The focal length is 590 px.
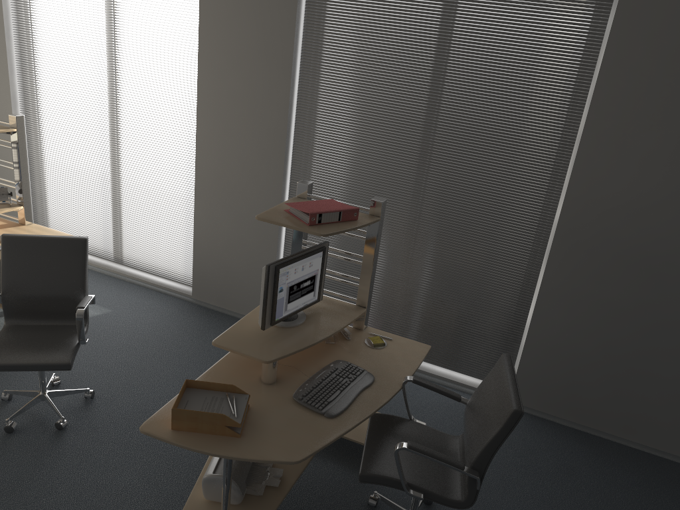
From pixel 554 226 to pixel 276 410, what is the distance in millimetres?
2289

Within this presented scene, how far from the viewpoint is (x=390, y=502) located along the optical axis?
126 inches

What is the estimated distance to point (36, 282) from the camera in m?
3.60

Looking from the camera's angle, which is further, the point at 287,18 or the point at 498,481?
the point at 287,18

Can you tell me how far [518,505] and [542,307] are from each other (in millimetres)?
1293

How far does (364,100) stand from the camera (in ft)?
13.6

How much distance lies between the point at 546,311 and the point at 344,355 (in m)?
1.56

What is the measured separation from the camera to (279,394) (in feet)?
9.63

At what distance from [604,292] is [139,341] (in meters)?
3.37

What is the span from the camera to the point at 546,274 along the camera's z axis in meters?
3.95

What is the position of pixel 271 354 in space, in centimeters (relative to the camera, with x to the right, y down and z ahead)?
(-35, 50, 297)

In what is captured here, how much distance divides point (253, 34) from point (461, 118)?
161cm

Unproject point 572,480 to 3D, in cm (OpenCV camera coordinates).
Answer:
(146, 141, 368)

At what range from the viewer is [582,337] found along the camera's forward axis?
3.98m

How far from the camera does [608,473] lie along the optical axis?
3.79 metres

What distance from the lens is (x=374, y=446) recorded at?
9.66 feet

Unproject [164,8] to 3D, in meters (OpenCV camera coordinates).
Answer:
(-1.35, -1.89, 4.52)

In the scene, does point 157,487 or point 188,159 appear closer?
point 157,487

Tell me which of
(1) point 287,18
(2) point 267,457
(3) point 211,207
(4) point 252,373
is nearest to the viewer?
(2) point 267,457

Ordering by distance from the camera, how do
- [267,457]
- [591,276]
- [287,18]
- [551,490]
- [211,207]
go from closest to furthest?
[267,457] < [551,490] < [591,276] < [287,18] < [211,207]

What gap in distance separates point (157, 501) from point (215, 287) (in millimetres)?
2201

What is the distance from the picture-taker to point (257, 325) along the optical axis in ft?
10.6

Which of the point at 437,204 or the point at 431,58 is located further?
the point at 437,204
